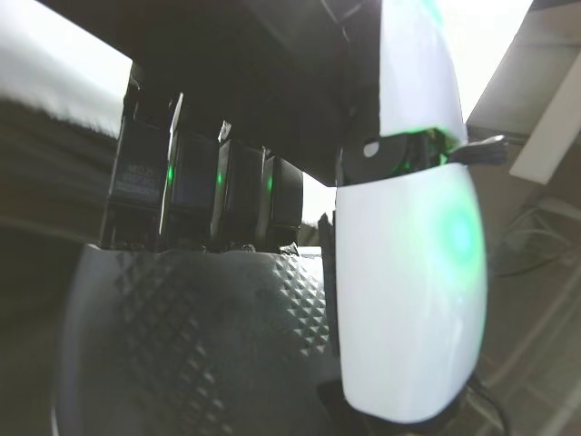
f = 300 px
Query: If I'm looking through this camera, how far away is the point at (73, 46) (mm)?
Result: about 306 mm
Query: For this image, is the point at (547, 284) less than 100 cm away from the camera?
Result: nope
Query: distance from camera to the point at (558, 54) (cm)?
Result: about 194.2 cm
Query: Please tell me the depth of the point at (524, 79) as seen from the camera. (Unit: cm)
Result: about 206.1 cm
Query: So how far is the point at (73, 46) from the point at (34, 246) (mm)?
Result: about 330 mm
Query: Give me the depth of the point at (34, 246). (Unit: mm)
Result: about 472 mm
